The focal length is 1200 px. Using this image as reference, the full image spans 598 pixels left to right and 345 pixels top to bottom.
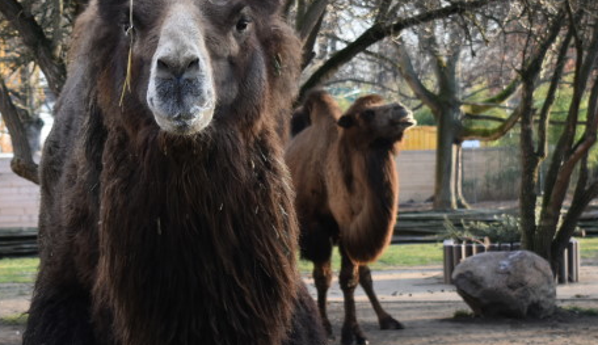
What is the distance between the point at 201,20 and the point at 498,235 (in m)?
11.6

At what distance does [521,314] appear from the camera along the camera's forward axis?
37.1 ft

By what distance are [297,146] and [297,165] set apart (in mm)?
331

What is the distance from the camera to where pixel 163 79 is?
3.25m

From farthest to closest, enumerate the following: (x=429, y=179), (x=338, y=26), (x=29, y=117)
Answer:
(x=429, y=179) → (x=29, y=117) → (x=338, y=26)

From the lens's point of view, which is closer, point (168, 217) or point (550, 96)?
point (168, 217)

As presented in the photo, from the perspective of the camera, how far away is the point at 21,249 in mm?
23823

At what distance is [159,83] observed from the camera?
324 centimetres

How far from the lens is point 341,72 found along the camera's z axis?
1226 inches

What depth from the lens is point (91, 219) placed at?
162 inches

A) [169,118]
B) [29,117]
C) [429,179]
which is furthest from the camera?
[429,179]

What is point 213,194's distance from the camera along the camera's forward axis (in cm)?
361

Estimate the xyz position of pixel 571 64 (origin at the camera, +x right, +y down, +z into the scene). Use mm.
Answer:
(5356, -2117, 23284)

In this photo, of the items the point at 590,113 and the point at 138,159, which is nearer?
the point at 138,159

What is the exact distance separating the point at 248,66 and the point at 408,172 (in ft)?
100

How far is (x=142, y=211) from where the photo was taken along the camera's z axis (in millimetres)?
3645

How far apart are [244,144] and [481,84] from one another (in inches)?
1213

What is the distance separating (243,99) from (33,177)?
275 inches

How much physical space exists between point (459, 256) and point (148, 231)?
1133 cm

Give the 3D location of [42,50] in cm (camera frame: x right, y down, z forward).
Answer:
(-204, -97, 964)

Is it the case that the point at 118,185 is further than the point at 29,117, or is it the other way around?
the point at 29,117

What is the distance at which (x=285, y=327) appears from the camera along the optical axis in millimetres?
4004

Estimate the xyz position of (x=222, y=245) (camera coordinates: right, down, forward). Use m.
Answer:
(-0.24, 0.23, 3.69)
